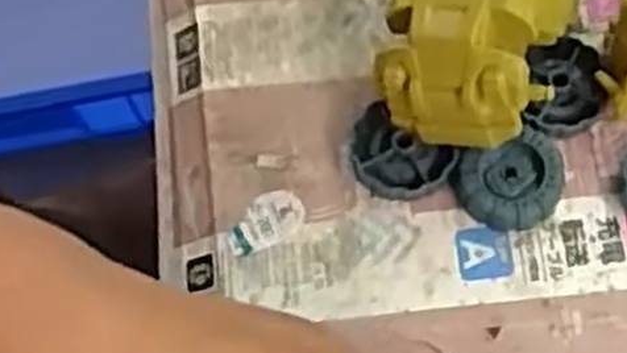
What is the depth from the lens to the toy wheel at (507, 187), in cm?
38.1
